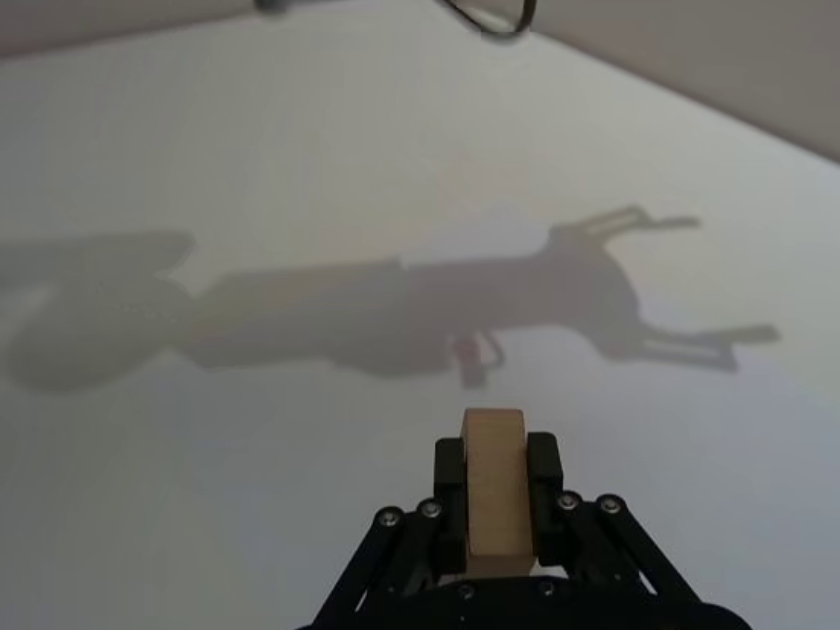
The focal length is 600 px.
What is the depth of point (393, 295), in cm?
29.5
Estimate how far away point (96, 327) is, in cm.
27.6
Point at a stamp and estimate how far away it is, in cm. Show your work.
Location: (495, 493)
Edge pixels: (467, 493), (526, 491)
Apparent span = √((526 - 467)² + (493 - 491)²) = 59 px
Physical span ≈ 1.6 cm
Distance from the camera = focal length × physical span / apparent span = 600 × 1.6 / 59 = 16.3 cm
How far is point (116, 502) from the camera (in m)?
0.213
